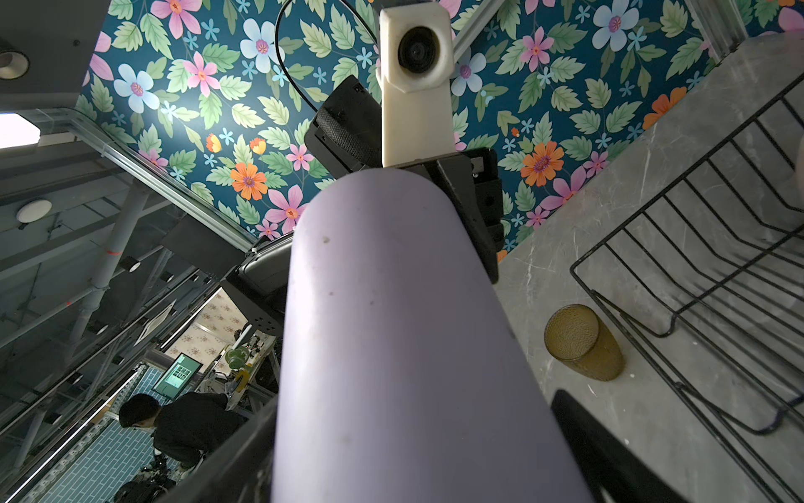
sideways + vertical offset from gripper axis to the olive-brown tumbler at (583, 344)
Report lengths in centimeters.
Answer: 19.7 right, 16.0 down
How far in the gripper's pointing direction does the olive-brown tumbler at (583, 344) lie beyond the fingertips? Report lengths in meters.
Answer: 0.189
